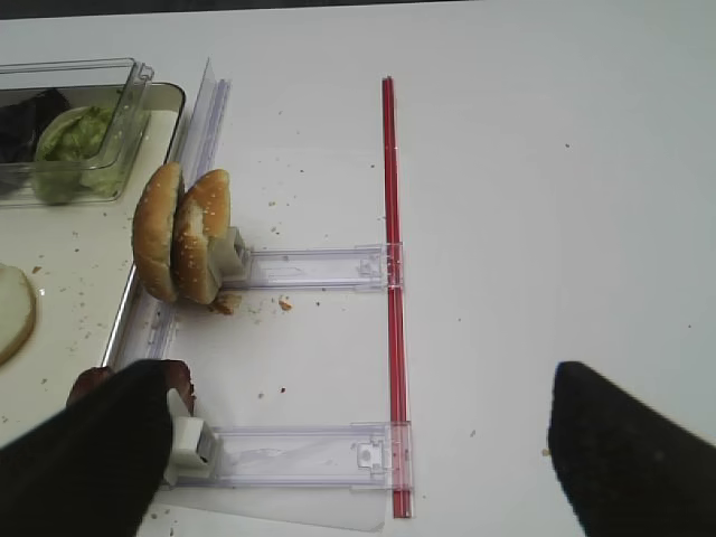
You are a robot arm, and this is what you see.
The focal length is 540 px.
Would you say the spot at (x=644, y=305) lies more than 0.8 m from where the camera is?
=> Nope
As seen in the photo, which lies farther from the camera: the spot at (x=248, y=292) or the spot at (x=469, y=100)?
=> The spot at (x=469, y=100)
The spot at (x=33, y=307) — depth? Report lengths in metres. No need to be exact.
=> 0.39 m
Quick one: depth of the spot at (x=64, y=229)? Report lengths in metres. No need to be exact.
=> 0.44 m
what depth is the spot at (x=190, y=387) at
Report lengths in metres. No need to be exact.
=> 0.33 m
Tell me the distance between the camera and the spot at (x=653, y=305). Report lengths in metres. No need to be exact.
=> 0.38 m
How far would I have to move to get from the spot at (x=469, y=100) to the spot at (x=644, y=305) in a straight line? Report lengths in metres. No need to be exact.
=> 0.25 m
